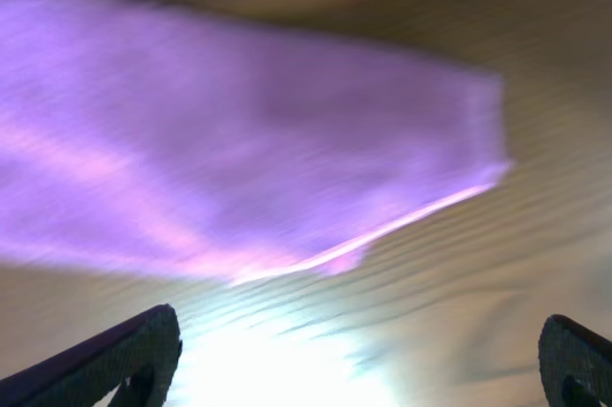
In this image, is the cloth at (218, 147) less than 7 cm from the tips of the fingers?
nope

